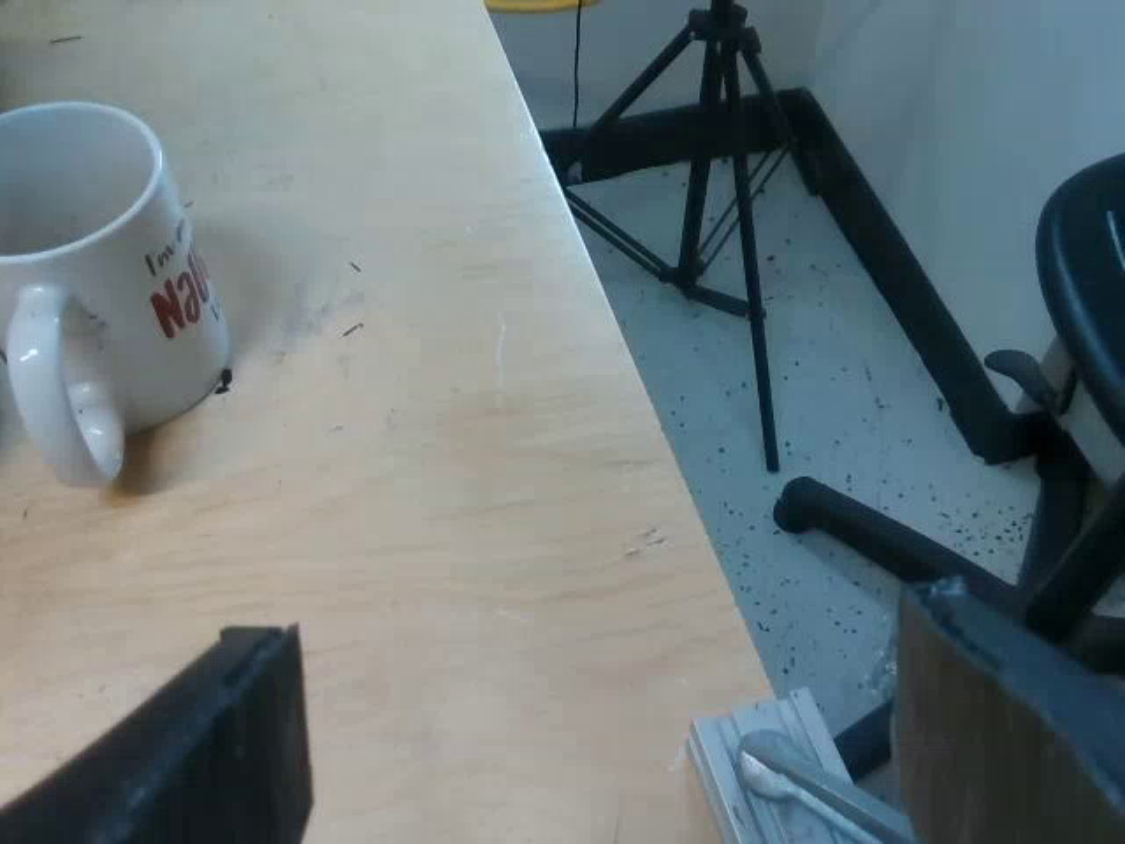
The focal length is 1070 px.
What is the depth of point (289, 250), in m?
0.484
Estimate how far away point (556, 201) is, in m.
0.507
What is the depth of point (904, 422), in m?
1.366
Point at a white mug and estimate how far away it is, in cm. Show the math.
Position in the image: (111, 312)
Edge pixels: (73, 102), (131, 429)
Apparent size = sqrt((131 - 73)^2 + (429 - 102)^2) = 332 px
Actual size ≈ 12.1 cm
Distance = focal length * actual size / apparent size = 1070 * 12.1 / 332 = 39.0 cm
